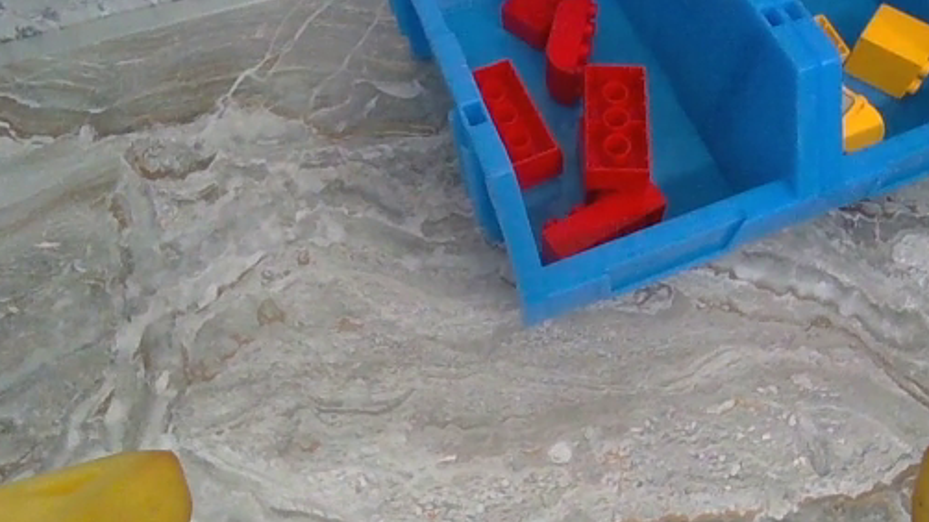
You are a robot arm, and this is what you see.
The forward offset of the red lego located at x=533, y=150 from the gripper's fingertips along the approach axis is 288 millimetres.
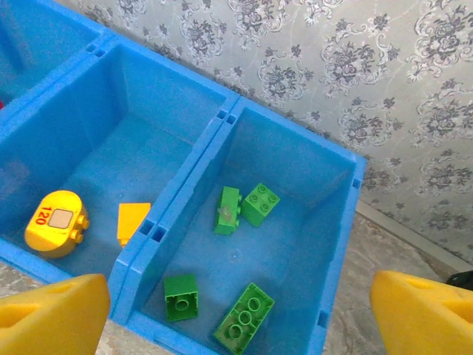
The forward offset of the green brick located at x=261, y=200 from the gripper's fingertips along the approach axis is 225 millimetres.
